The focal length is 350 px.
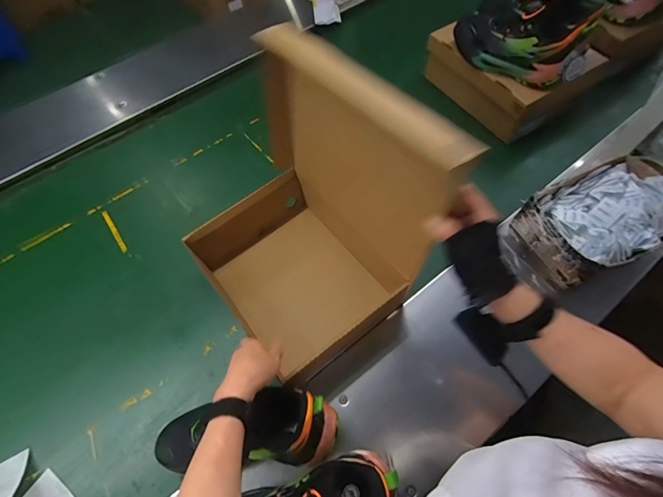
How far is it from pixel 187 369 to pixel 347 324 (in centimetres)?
29.6

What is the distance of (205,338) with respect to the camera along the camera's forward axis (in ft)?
2.100

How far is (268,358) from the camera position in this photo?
1.434 ft

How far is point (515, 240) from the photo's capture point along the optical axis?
697 millimetres

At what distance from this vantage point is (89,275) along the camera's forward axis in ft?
2.331

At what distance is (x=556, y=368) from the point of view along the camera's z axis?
0.393 meters

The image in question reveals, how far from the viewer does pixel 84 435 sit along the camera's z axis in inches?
22.65

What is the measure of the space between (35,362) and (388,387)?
0.666 m

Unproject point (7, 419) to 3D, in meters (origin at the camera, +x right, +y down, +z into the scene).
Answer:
(-0.548, 0.289, 0.590)

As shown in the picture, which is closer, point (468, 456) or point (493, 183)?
point (468, 456)

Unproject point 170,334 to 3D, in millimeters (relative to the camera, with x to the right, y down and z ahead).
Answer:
(-300, 161, 649)

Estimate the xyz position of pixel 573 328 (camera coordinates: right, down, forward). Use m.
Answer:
(0.270, 0.090, 0.381)

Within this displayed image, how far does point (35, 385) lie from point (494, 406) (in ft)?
2.743

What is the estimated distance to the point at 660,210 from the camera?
59.1 centimetres

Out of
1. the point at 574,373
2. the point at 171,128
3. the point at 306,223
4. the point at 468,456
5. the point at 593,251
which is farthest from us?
the point at 171,128

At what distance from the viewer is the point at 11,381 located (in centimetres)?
62.7

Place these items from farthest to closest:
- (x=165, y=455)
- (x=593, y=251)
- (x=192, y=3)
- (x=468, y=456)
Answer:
(x=192, y=3), (x=593, y=251), (x=165, y=455), (x=468, y=456)

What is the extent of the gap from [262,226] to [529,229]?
522mm

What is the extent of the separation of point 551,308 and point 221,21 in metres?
2.432

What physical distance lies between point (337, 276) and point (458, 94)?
0.583 metres

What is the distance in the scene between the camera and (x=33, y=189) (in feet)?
2.688

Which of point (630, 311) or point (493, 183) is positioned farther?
point (630, 311)
